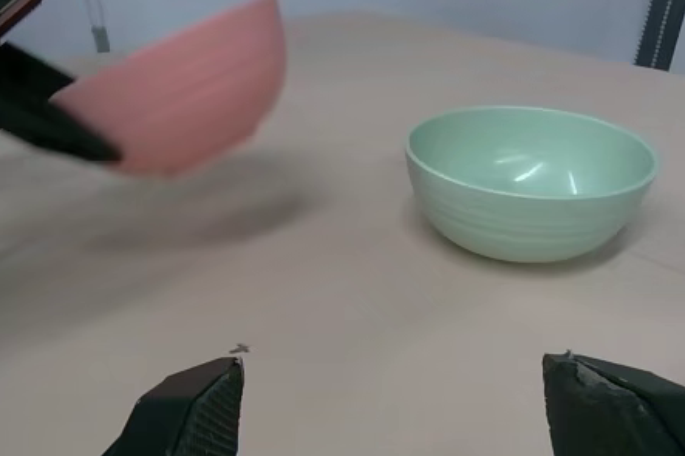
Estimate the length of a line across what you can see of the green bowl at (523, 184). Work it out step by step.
Physical size ≈ 11.3 cm
Opposite edges: (410, 177), (647, 193)
Apparent size = sqrt((647 - 410)^2 + (193 - 177)^2) = 238 px
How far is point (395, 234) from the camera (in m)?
0.354
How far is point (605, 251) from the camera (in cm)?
33.5
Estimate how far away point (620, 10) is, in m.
0.865
